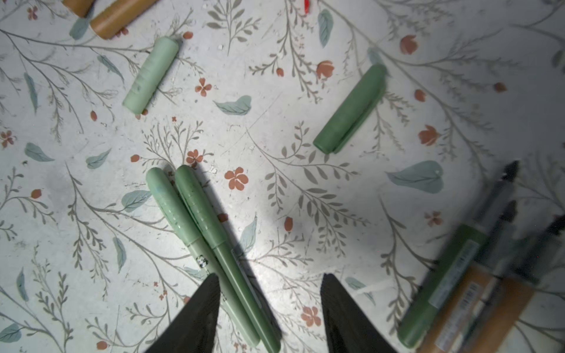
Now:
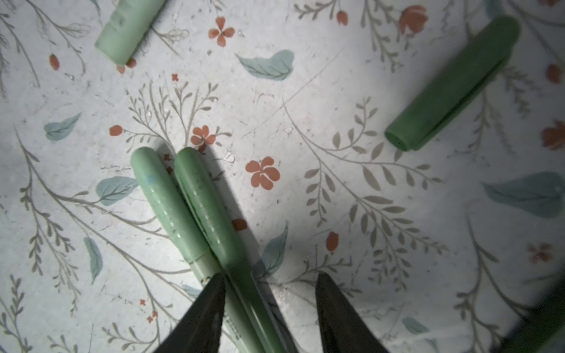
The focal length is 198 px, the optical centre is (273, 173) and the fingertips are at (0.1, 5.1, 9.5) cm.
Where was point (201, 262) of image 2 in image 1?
[195, 245]
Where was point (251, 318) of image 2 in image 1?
[234, 286]
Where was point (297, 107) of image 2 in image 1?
[256, 132]
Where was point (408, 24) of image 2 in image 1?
[322, 72]
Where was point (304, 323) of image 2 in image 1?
[275, 289]
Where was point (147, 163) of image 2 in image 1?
[157, 178]
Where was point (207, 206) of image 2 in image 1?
[198, 204]
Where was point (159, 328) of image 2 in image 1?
[168, 304]
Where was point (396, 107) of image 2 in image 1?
[320, 126]
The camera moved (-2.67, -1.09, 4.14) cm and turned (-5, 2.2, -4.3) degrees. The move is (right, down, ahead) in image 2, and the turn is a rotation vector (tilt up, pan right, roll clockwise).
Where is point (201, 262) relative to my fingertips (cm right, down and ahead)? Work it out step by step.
Match in image 1: (195, 245)
Lens distortion: small
Corrected for the turn = (195, 245) rotated by (5, -2.2, 4.3) degrees = (184, 221)
Parallax in y = 221 - 262 = -41 px
Pixels from centre = 221 - 173 = 48 px
Depth = (focal length · move down - pixels from centre · move ahead) / parallax = (198 · (-1.09) - 48 · 4.14) / (-41) = (-215.82 - 198.72) / (-41) = -414.54 / (-41) = 10.1 cm
Right of the camera ≈ -3.7 cm
Down from the camera ≈ 4.3 cm
From the fingertips = (right, down, depth) - fingertips = (-3.7, 4.3, 10.1) - (0.1, 5.1, 9.5) = (-3.8, -0.8, 0.6) cm
Would the fingertips close on that exact spot? maybe
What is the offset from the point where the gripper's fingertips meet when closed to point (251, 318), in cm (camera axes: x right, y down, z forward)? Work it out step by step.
Match in image 1: (234, 286)
Lens distortion: small
Corrected for the turn = (234, 286) rotated by (5, -2.2, 4.3) degrees = (220, 262)
Parallax in y = 262 - 318 = -56 px
Pixels from centre = 262 - 173 = 89 px
Depth = (focal length · move down - pixels from centre · move ahead) / parallax = (198 · (-1.09) - 89 · 4.14) / (-56) = (-215.82 - 368.46) / (-56) = -584.28 / (-56) = 10.4 cm
Right of the camera ≈ -1.2 cm
Down from the camera ≈ 7.1 cm
From the fingertips = (right, down, depth) - fingertips = (-1.2, 7.1, 10.4) - (0.1, 5.1, 9.5) = (-1.3, 2.0, 0.9) cm
Would the fingertips close on that exact spot? no
